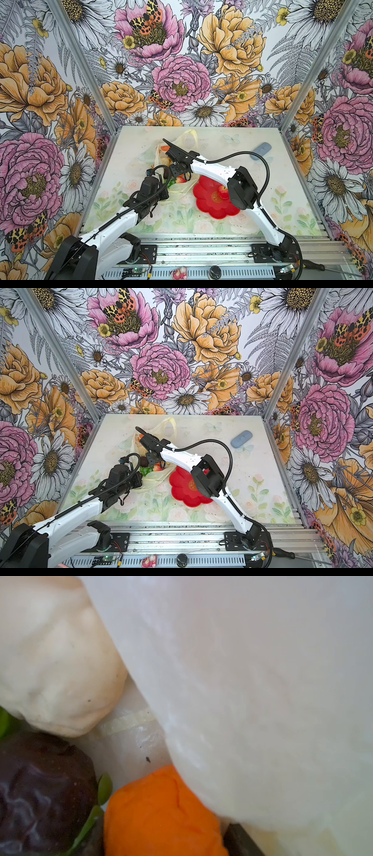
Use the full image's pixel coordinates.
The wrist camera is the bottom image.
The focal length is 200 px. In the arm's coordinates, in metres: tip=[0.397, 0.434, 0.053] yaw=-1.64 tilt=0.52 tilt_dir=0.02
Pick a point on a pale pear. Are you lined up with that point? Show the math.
Pale pear: pixel (44, 652)
Going straight down, the gripper lands at: (163, 828)
Error right in the picture ~ -0.043 m
Error up in the picture ~ 0.070 m
Picture right, in the arm's axes = (cos(yaw), sin(yaw)) = (cos(-1.64), sin(-1.64)) = (-0.069, -0.998)
Picture up, in the arm's axes = (-sin(yaw), cos(yaw)) = (0.998, -0.069)
Move = error right * picture right + error up * picture up = -0.043 * (-0.069, -0.998) + 0.070 * (0.998, -0.069) = (0.073, 0.038) m
Target = tip + move = (0.397, 0.434) + (0.073, 0.038) = (0.470, 0.472) m
Length of the move = sqrt(0.073**2 + 0.038**2) = 0.082 m
Lined up (within 0.02 m)? 0.082 >= 0.02, so no
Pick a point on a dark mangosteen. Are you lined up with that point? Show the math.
Dark mangosteen: pixel (26, 797)
Going straight down, the gripper lands at: (163, 828)
Error right in the picture ~ -0.054 m
Error up in the picture ~ 0.018 m
Picture right, in the arm's axes = (cos(yaw), sin(yaw)) = (cos(-1.64), sin(-1.64)) = (-0.069, -0.998)
Picture up, in the arm's axes = (-sin(yaw), cos(yaw)) = (0.998, -0.069)
Move = error right * picture right + error up * picture up = -0.054 * (-0.069, -0.998) + 0.018 * (0.998, -0.069) = (0.022, 0.053) m
Target = tip + move = (0.397, 0.434) + (0.022, 0.053) = (0.419, 0.487) m
Length of the move = sqrt(0.022**2 + 0.053**2) = 0.057 m
Lined up (within 0.02 m)? 0.057 >= 0.02, so no
